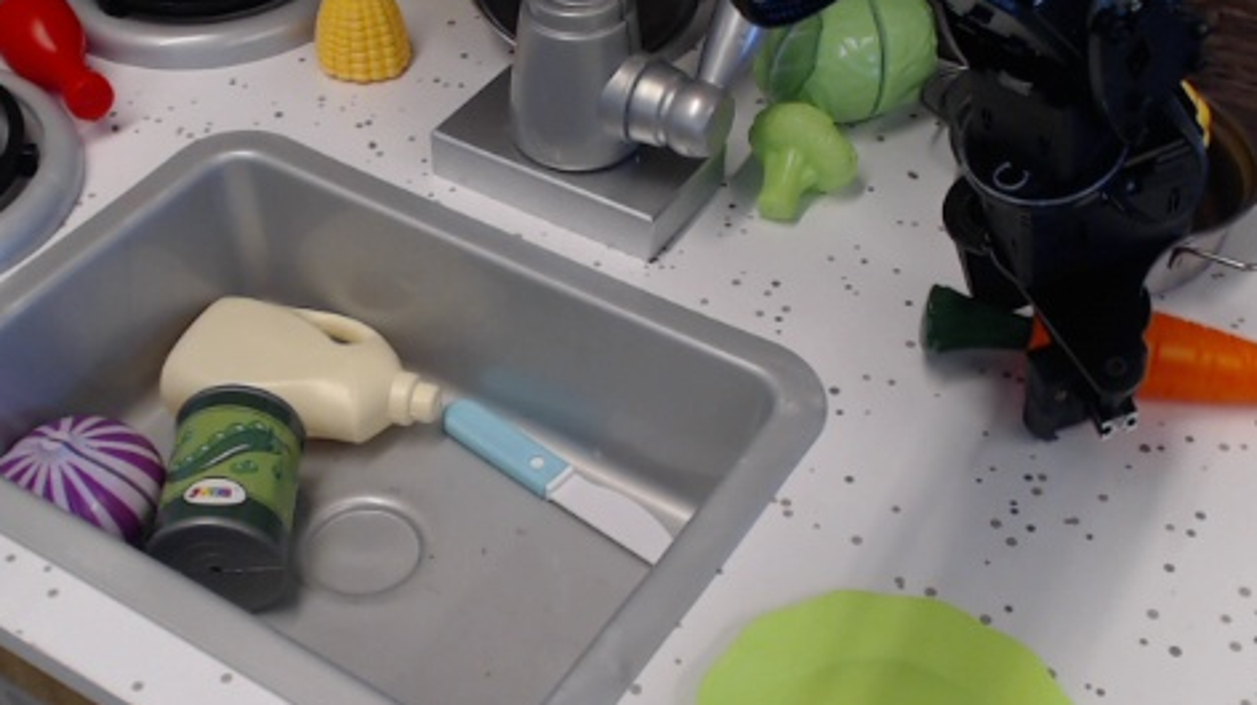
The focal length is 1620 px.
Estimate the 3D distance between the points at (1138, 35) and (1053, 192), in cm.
5.4
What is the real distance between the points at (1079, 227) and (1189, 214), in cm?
3.2
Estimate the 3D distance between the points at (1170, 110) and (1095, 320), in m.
0.058
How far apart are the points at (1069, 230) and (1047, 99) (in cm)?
5.4
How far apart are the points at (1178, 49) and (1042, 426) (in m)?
0.127
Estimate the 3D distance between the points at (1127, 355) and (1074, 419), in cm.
5.8
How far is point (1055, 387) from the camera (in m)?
0.437
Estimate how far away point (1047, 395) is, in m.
0.442
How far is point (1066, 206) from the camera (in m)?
0.397
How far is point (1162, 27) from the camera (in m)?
0.359
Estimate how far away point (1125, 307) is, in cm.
42.7
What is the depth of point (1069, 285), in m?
0.434
